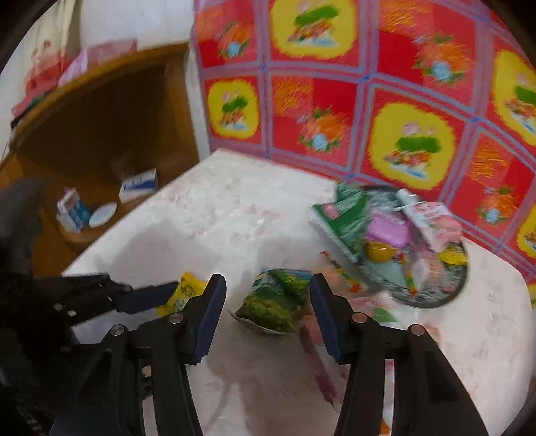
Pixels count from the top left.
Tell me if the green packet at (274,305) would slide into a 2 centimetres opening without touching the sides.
no

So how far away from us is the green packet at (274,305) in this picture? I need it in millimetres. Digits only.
119

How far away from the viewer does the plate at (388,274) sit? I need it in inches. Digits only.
6.4

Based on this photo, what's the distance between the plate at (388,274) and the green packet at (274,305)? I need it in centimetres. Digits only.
11.6

